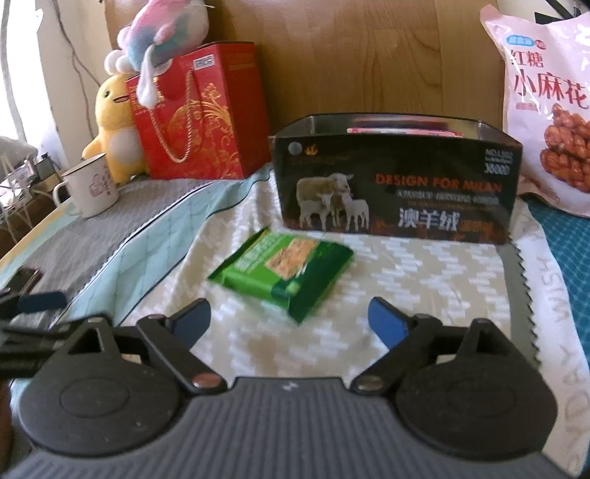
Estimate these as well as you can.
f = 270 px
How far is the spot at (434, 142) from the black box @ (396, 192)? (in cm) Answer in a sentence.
It's about 4.7cm.

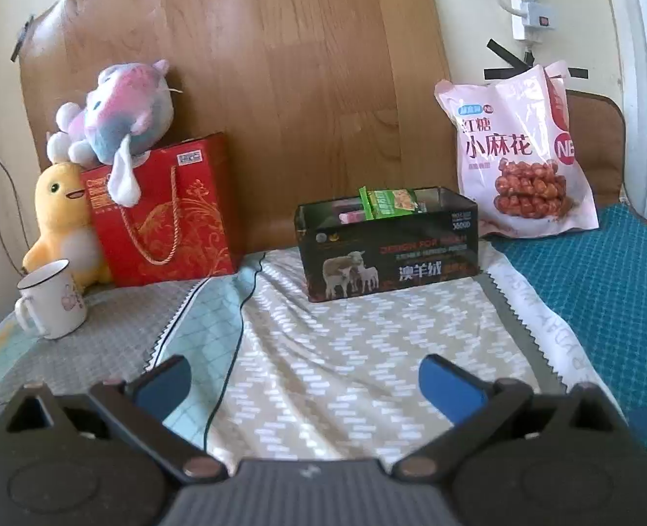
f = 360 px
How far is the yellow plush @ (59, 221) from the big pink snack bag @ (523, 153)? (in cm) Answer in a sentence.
It's about 67.0cm.

